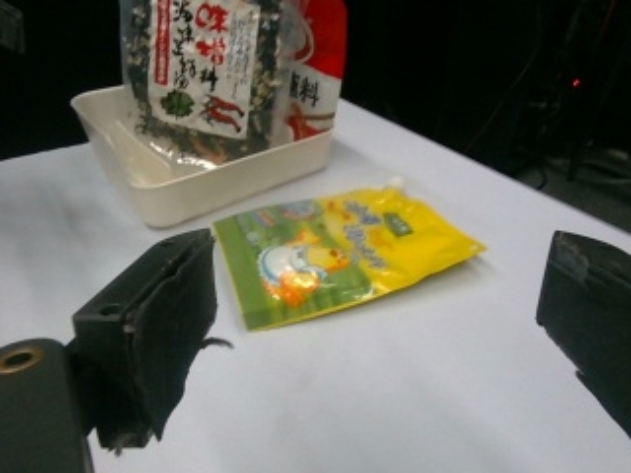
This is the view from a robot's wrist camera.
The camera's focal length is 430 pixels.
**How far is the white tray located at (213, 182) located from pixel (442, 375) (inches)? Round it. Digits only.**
10

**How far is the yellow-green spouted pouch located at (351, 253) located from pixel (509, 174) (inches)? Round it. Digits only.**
63

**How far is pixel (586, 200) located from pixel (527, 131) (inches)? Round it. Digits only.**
14

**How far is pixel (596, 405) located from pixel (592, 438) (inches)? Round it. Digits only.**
1

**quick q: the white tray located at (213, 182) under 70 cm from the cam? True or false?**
True.

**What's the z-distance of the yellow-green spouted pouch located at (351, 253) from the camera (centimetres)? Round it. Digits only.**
35

